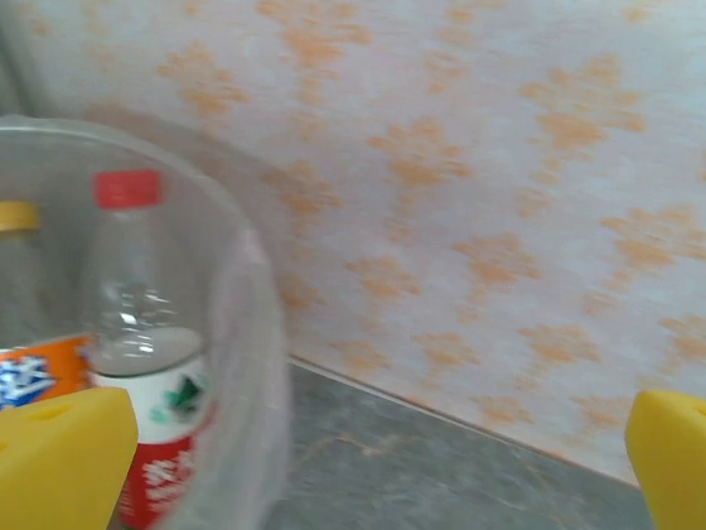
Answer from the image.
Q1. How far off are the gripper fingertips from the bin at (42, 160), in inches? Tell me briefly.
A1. The bin at (42, 160) lies roughly 10.9 inches from the fingertips.

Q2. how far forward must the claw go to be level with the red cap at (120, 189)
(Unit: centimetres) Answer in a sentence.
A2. Moving straight along its axis, the tool tip reaches the level of the red cap at (120, 189) after 17.5 centimetres.

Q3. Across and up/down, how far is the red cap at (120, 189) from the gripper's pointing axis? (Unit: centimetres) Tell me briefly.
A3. Go 13.9 centimetres to the left and 2.4 centimetres down.

